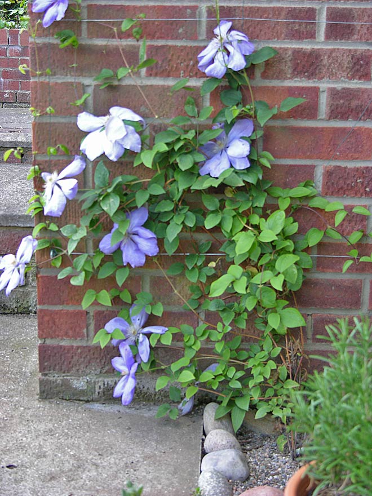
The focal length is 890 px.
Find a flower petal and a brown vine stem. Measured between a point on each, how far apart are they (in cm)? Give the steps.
Flower petal: at (56, 203), depth ≈ 167.9 cm
Brown vine stem: at (181, 295), depth ≈ 181.0 cm
Gap in the image plane ≈ 29.7 cm
Depth gap = 181.0 - 167.9 = 13.1 cm
Distance = √(gap in the image plane² + depth gap²) = √(29.7² + 13.1²) = 32.5 cm
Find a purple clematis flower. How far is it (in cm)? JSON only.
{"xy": [109, 133], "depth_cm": 164.2}
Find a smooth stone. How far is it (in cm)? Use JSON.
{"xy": [227, 464], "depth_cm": 161.6}
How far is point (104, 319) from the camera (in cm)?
182.5
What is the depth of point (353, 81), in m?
1.704
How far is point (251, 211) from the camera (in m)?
1.725
